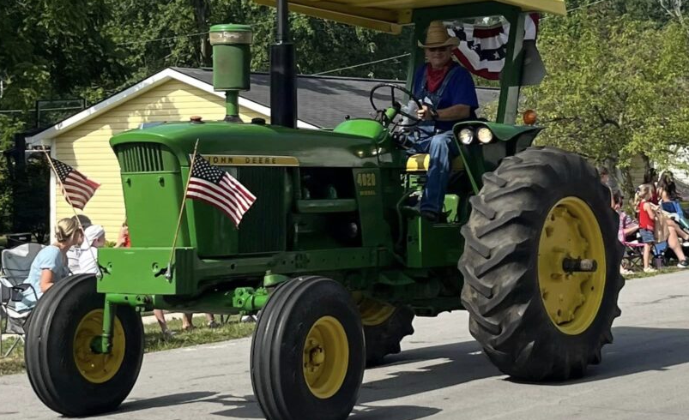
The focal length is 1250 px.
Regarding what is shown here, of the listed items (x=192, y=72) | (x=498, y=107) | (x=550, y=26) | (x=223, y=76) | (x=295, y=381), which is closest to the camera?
(x=295, y=381)

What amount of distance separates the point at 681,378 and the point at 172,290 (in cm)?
395

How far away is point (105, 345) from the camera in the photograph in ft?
27.2

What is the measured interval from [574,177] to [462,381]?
1.76 metres

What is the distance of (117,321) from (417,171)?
249 cm

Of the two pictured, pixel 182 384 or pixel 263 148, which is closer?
pixel 263 148

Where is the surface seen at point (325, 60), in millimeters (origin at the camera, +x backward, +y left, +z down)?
(-48289, 730, -5790)

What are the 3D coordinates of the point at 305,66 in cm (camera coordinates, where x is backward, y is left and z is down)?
(-4717, 146, -543)

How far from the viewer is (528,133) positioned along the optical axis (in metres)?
9.94

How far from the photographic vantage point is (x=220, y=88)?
345 inches

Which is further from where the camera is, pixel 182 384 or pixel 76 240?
pixel 76 240

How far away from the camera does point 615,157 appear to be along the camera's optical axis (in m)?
28.2

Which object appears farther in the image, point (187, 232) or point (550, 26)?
point (550, 26)

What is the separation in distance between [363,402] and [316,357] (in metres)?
1.22

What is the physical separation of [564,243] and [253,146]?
2687mm

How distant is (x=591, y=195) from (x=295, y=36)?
3706 centimetres

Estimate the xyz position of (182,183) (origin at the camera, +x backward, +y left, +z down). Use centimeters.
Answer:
(-781, 101, -17)

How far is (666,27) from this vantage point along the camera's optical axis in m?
30.4

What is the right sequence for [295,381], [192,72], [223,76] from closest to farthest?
[295,381] → [223,76] → [192,72]

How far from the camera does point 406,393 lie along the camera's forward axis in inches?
357

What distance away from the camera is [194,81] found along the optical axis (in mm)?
27855

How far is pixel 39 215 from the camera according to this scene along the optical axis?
35.0 m

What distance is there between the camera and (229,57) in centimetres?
862
